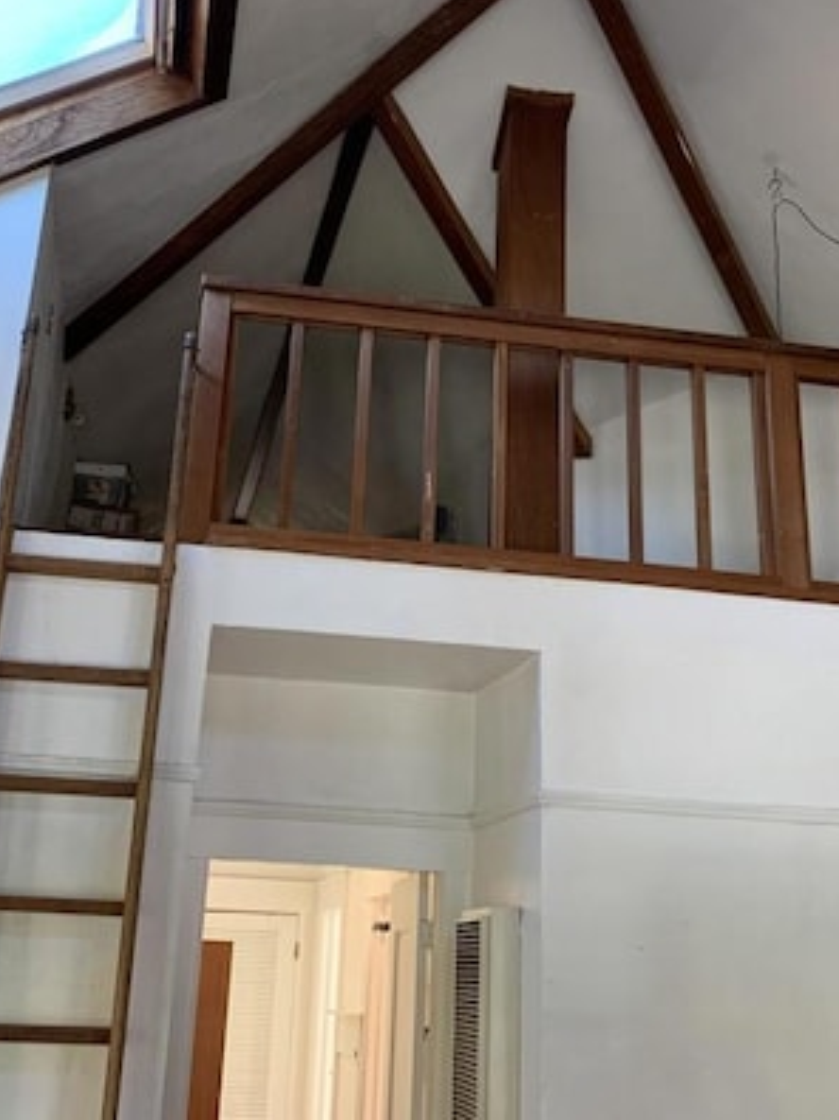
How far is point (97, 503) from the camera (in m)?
5.523
